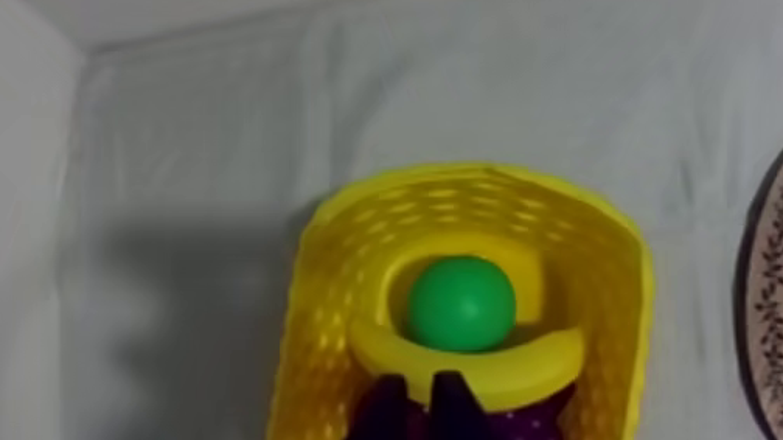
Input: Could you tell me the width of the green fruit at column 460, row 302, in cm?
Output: 6.4 centimeters
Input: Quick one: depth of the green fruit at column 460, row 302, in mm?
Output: 348 millimeters
